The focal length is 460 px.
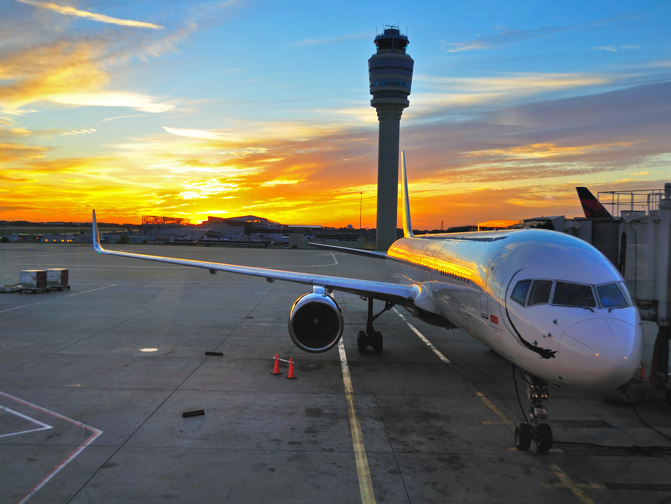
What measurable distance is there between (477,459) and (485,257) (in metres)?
3.66

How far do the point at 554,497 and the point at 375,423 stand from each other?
11.2 feet

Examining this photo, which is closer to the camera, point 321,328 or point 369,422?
point 369,422

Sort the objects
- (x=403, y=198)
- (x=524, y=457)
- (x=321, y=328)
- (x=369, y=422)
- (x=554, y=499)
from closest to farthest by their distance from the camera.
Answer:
(x=554, y=499)
(x=524, y=457)
(x=369, y=422)
(x=321, y=328)
(x=403, y=198)

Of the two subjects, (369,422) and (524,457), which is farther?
(369,422)

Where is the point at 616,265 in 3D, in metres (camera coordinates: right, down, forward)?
(7.66, 0.37, 12.56)

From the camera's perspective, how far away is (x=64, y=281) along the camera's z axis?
27.8 metres

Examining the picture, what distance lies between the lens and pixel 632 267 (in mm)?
11706

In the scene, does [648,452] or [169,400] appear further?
[169,400]

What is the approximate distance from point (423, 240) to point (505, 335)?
941 cm

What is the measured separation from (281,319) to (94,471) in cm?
1330

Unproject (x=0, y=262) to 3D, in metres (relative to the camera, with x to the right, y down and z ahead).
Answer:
(-32.17, 1.06, 45.05)

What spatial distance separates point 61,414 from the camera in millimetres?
9035

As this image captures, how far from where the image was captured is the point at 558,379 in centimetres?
657

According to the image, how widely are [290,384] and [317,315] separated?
74.1 inches

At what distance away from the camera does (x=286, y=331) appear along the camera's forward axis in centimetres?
1749

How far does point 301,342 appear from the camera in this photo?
11.9 m

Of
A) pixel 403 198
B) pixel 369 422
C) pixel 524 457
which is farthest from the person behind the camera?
pixel 403 198

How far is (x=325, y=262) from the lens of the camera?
55.6m

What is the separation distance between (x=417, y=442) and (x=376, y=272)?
3381 centimetres

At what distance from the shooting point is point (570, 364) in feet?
20.7

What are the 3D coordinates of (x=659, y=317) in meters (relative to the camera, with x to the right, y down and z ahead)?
(7.39, 1.49, 10.53)

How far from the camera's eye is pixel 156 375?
11.8 meters
